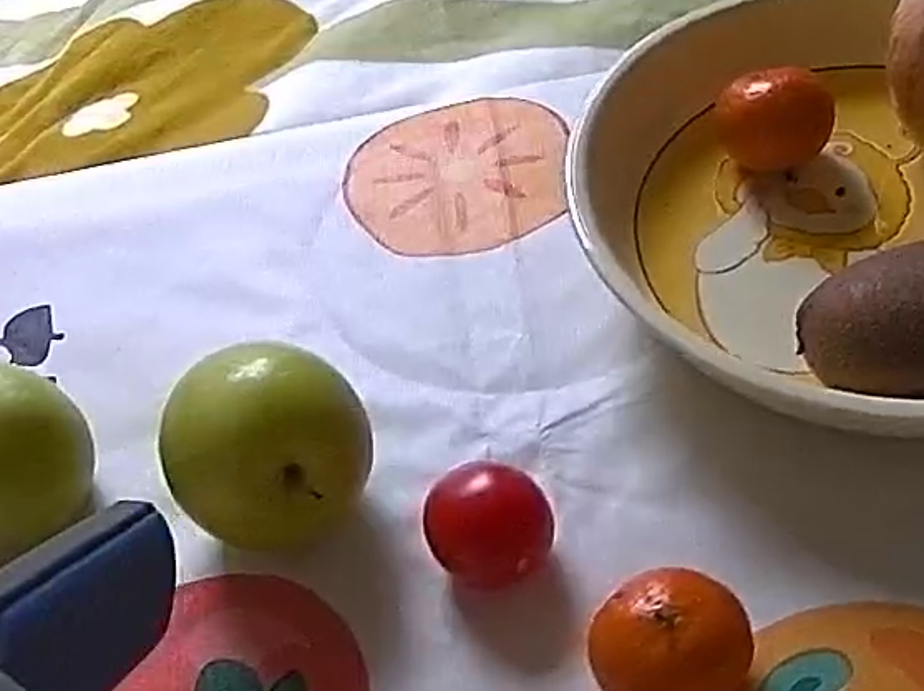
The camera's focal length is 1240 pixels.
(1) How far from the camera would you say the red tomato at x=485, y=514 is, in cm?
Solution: 29.0 cm.
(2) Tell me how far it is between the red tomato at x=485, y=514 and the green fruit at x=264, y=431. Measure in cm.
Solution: 5.7 cm.
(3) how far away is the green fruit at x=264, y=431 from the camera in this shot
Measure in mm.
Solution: 290 mm.
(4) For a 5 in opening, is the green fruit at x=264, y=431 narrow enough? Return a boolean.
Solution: True
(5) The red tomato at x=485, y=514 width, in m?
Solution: 0.030 m.
